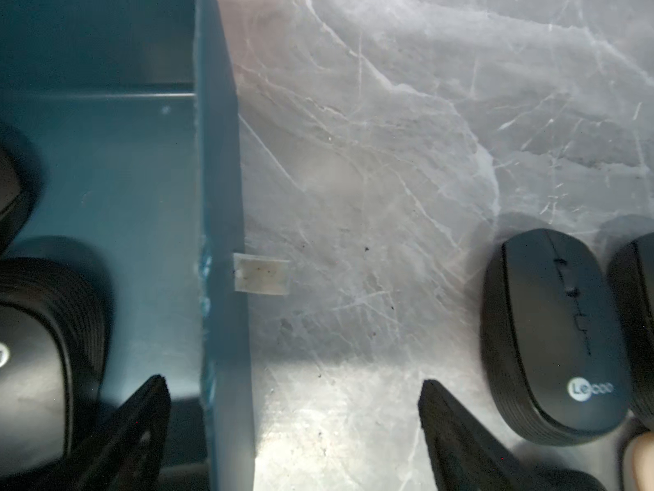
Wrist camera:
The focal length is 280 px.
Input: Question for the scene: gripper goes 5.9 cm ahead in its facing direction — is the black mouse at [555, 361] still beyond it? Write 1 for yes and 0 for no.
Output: 0
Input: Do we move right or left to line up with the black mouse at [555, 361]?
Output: right
